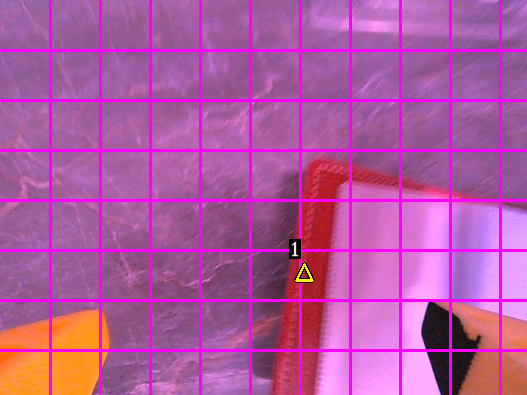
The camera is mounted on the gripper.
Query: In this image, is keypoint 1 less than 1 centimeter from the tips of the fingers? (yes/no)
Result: no
